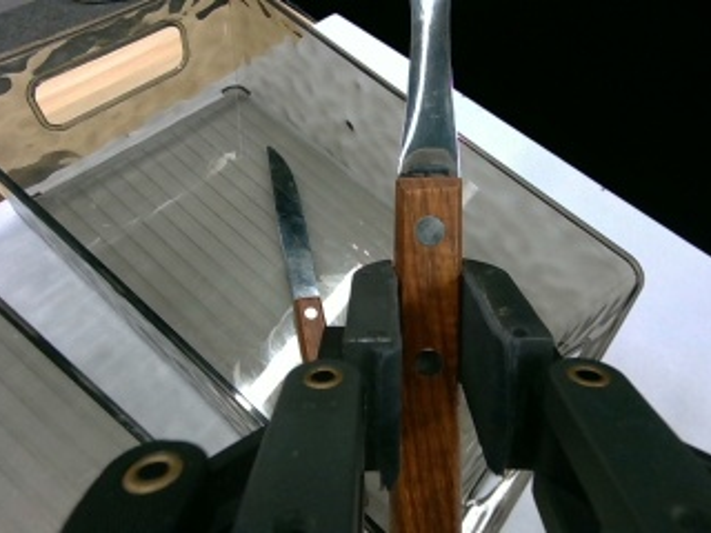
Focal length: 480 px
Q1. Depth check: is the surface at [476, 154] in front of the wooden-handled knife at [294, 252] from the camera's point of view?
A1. yes

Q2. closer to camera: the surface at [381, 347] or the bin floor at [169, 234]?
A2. the surface at [381, 347]

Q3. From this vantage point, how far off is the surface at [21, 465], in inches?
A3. 7.8 inches

